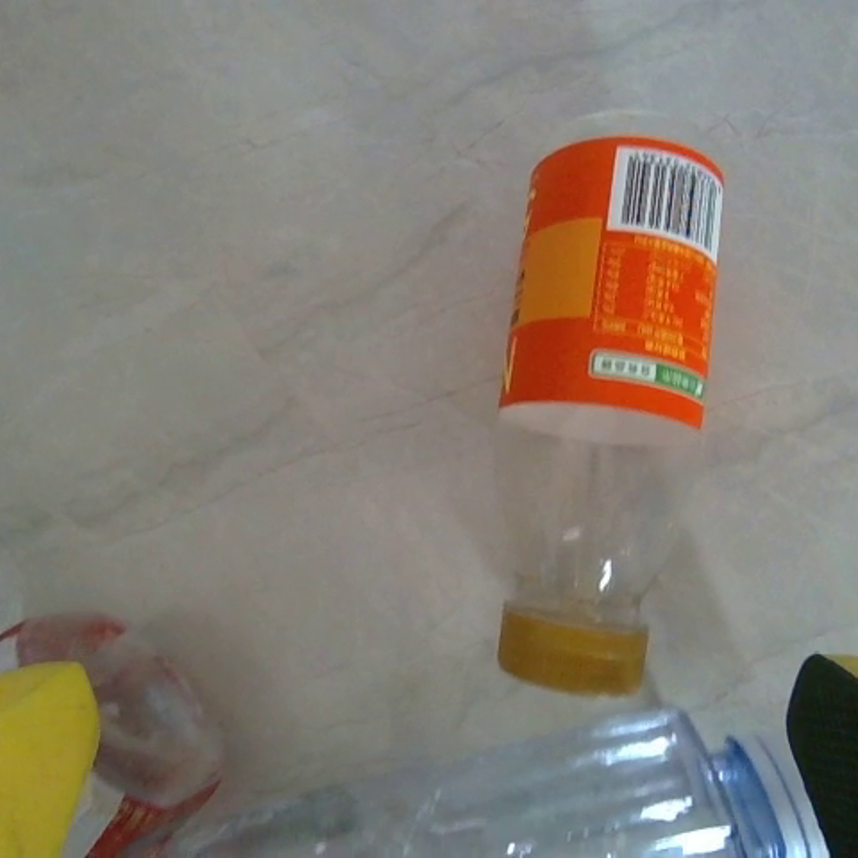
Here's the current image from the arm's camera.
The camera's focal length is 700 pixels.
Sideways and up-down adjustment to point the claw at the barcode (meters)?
0.06 m right and 0.05 m up, then it's aligned.

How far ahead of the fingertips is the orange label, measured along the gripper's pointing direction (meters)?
Around 0.11 m forward.

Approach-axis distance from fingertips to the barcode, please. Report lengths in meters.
Approx. 0.13 m.

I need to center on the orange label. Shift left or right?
For the orange label, it's right.

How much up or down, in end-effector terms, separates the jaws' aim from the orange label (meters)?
A correction of 0.02 m up.

